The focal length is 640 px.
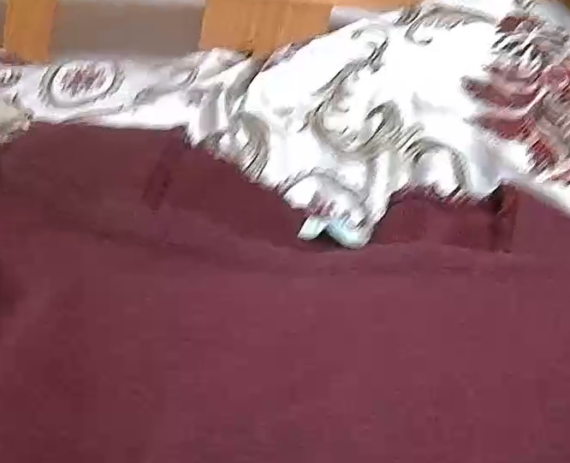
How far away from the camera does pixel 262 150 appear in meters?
0.385

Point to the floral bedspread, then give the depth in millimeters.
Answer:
(413,116), 395 millimeters

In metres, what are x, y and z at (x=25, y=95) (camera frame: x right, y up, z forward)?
(-0.206, 0.114, 0.470)

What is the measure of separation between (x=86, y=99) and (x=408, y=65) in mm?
244

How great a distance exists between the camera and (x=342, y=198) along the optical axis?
13.89 inches

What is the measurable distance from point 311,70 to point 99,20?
23.6cm

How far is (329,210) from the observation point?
34.4 cm

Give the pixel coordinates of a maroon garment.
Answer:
(344, 373)

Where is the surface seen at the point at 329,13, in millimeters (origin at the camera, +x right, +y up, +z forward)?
(37, 209, 582)

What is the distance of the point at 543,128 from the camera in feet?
1.264

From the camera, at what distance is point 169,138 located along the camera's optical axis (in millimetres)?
361

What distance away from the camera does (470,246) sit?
29.1 centimetres

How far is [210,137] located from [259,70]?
131mm

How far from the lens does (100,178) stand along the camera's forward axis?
32.0 centimetres

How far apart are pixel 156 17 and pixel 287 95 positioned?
21.2cm

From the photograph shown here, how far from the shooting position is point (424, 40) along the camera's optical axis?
1.549 ft
